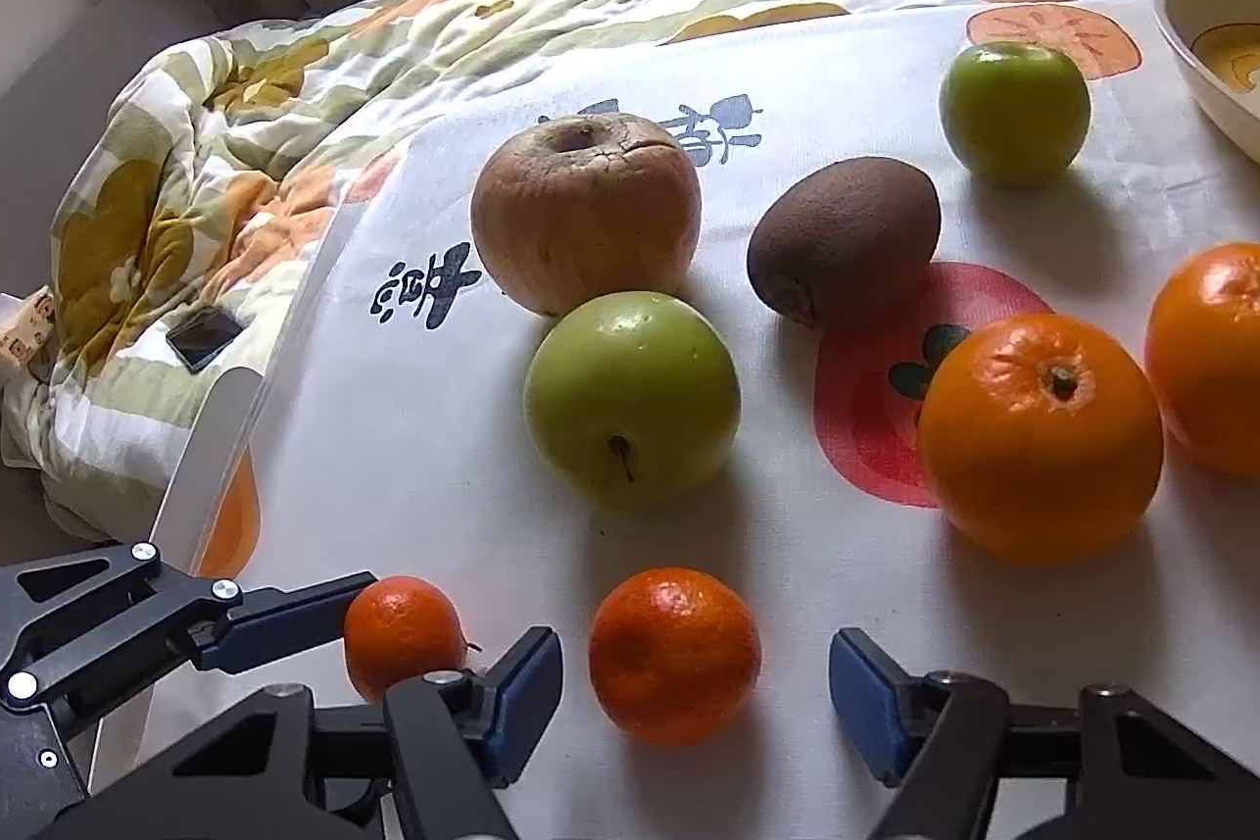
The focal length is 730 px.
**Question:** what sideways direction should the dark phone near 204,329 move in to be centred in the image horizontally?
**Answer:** right

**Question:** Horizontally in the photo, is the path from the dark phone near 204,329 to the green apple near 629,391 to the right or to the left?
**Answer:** right

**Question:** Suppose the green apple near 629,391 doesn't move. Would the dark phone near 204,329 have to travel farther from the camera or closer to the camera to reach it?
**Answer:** closer

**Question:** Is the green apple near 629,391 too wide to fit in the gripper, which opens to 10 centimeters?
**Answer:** no

